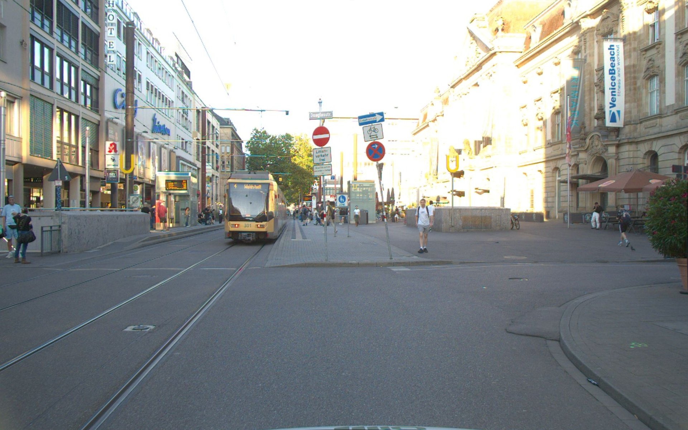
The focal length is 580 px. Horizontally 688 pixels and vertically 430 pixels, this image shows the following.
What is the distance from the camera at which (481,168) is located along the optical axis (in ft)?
221

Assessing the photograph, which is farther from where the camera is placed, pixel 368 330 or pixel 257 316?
pixel 257 316

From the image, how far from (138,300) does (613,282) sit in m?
9.82

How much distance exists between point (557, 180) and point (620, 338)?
51306mm

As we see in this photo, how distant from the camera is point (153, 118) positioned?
63.3 meters

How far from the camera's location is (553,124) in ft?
181

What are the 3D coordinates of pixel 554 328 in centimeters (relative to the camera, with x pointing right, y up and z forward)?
(262, -142, 739)

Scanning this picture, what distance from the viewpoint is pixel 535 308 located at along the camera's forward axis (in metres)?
9.25

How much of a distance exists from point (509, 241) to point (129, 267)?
16.7 m

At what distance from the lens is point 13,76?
1247 inches

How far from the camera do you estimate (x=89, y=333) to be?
296 inches

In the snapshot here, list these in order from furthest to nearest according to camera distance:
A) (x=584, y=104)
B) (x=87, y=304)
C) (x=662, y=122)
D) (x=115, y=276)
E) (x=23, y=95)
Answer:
1. (x=584, y=104)
2. (x=662, y=122)
3. (x=23, y=95)
4. (x=115, y=276)
5. (x=87, y=304)

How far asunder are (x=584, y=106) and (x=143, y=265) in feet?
136

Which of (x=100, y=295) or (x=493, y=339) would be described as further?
(x=100, y=295)

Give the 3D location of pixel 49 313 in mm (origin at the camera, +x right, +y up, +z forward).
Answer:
(-4550, -1476, 8774)

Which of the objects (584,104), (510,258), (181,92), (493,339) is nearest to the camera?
(493,339)

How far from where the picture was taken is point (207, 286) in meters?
12.1

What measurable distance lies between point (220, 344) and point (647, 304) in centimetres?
663

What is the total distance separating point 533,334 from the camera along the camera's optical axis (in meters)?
7.36

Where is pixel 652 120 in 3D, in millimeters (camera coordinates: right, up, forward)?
(20795, 5946, 39698)

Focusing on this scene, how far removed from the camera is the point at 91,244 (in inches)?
904

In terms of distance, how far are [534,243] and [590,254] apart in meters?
4.71

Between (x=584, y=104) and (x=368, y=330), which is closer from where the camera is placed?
(x=368, y=330)
